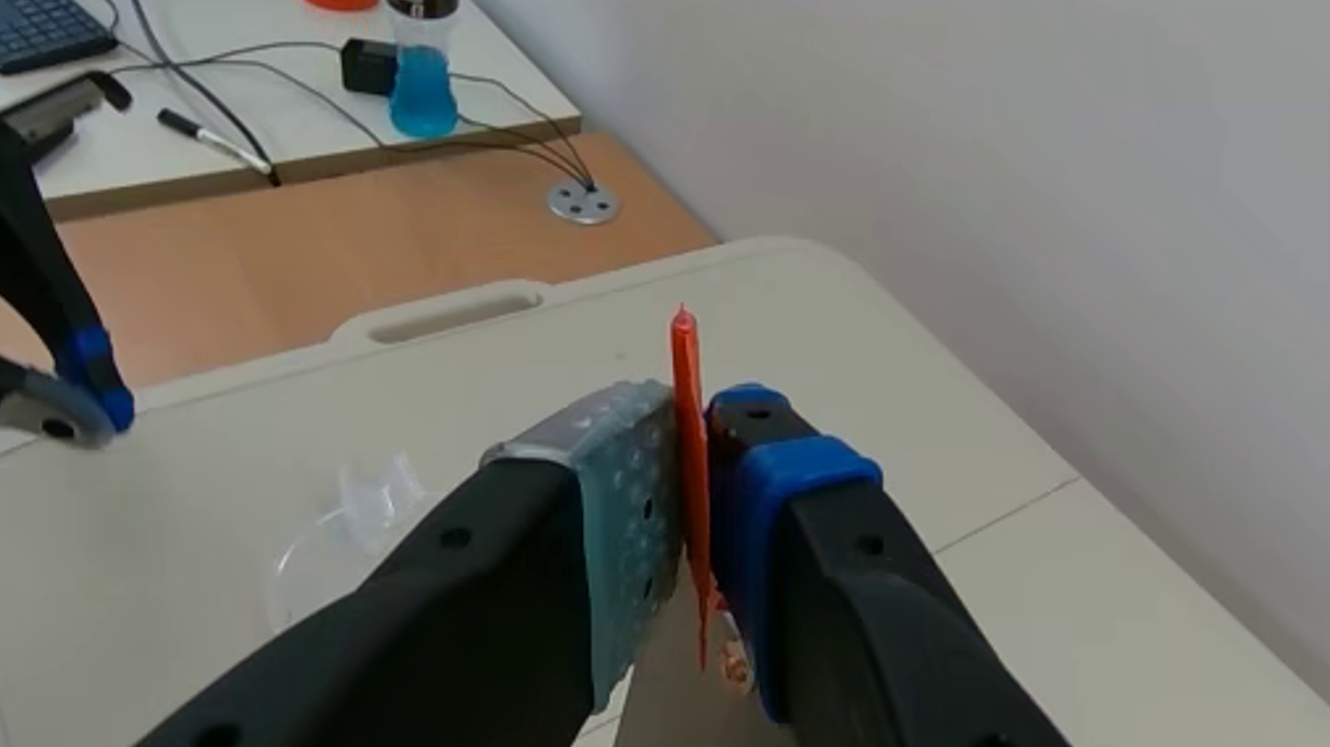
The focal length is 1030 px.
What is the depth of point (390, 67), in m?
1.09
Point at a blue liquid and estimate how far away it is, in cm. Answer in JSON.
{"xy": [424, 106], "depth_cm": 107.7}
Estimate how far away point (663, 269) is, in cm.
67.7
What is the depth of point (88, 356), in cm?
30.1
